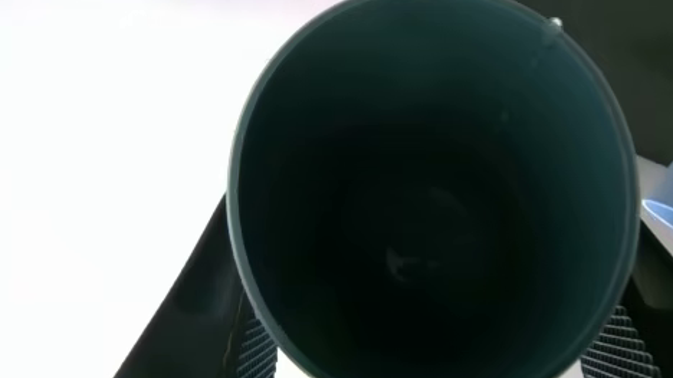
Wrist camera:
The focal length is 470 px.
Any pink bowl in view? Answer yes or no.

no

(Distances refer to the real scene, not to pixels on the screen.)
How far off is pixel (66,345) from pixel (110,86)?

31.7 cm

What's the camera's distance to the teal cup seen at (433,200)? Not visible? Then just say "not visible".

14.2 cm

